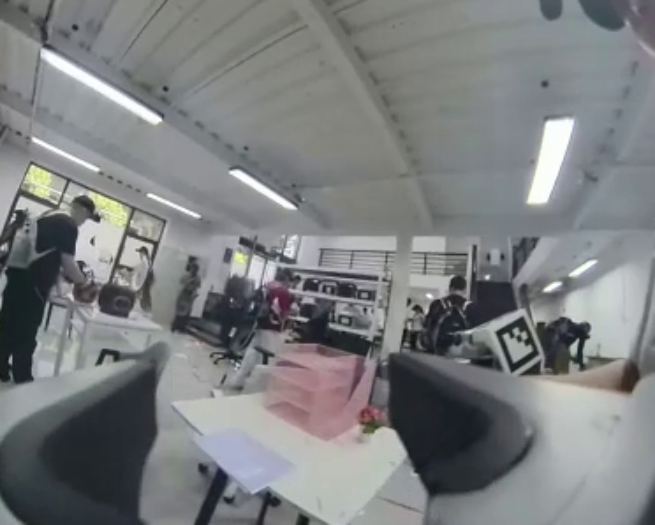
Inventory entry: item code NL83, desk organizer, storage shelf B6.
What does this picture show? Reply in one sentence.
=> It shows a large white workspace with several people, seen from behind a dark gripper, with a pink organizer and a small potted plant on a white table.
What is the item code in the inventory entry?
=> The item code is NL83.
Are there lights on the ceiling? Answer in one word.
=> Yes
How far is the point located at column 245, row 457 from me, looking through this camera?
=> 0.63 m
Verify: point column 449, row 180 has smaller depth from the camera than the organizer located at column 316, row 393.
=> no
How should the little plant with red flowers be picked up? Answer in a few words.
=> Gently, by its pot, keeping it upright.
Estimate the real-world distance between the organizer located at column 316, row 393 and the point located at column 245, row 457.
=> 0.36 m
